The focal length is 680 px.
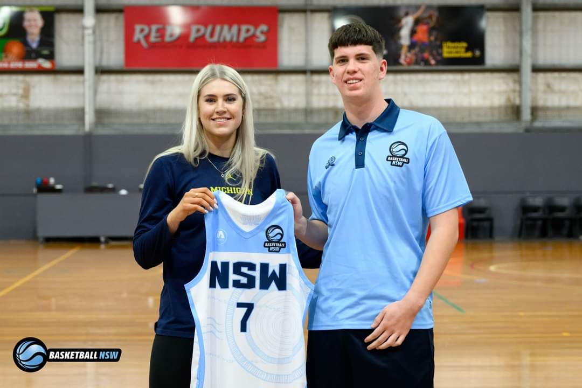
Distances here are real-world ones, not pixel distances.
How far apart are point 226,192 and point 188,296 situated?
1.30 feet

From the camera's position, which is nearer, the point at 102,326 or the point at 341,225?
the point at 341,225

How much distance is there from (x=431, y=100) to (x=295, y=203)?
12.8 meters

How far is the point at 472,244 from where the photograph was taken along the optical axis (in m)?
13.5

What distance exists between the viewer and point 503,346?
5.58 m

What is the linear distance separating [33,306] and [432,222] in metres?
6.09

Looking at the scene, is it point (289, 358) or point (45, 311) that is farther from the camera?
point (45, 311)

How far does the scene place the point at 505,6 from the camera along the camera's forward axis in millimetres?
14758

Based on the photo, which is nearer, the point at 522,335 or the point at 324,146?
the point at 324,146

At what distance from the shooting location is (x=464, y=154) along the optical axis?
47.6 ft

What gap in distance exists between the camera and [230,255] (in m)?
2.40

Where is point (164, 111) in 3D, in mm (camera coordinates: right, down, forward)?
(-2723, -1763, 14648)

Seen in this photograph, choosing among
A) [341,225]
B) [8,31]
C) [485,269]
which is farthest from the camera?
[8,31]

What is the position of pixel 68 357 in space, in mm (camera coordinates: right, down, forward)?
(-1734, 1273, 5312)

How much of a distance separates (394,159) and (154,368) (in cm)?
111

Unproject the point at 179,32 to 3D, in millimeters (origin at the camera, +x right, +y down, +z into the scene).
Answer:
(-2352, -3423, 14430)

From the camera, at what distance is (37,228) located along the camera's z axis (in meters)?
13.2

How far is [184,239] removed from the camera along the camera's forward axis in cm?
243

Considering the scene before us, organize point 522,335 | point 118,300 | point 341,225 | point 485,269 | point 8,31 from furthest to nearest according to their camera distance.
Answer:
1. point 8,31
2. point 485,269
3. point 118,300
4. point 522,335
5. point 341,225

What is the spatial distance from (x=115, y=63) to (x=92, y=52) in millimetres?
520

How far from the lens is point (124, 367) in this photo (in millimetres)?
4977

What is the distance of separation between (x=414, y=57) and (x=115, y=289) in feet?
28.9

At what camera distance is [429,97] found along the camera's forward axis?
14680 millimetres
